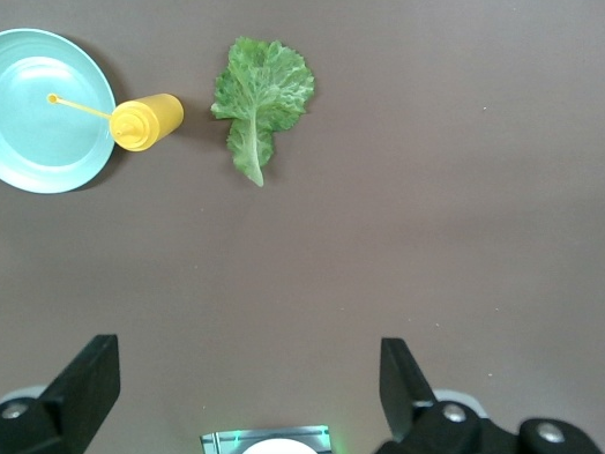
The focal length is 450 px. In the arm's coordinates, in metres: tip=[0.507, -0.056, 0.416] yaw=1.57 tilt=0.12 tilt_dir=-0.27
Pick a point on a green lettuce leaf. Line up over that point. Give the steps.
Green lettuce leaf: pixel (263, 91)
Where the gripper would land: (281, 158)
Gap right in the image: about -0.020 m
Gap up in the image: about 0.084 m
Image right, in the arm's axes = (cos(yaw), sin(yaw)) = (cos(1.57), sin(1.57)) = (0.001, 1.000)
Image up, in the arm's axes = (-sin(yaw), cos(yaw)) = (-1.000, 0.001)
Move = gap right * image right + gap up * image up = -0.020 * (0.001, 1.000) + 0.084 * (-1.000, 0.001) = (-0.084, -0.020) m
Target = tip + move = (0.507, -0.056) + (-0.084, -0.020) = (0.423, -0.076) m
Distance to move = sqrt((-0.084)^2 + (-0.020)^2) = 0.086 m
Lined up already (within 0.02 m)? 0.086 >= 0.02, so no
